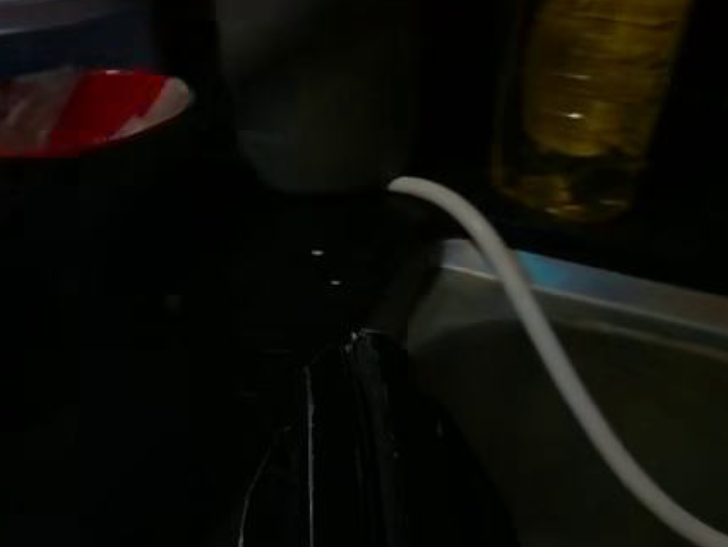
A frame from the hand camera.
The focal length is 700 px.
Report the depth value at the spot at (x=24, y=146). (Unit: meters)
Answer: approx. 0.369 metres
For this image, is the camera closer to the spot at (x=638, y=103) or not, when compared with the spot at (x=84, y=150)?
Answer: no
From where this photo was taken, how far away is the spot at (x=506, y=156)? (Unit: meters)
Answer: approx. 0.407 metres
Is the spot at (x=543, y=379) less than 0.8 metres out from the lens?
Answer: yes
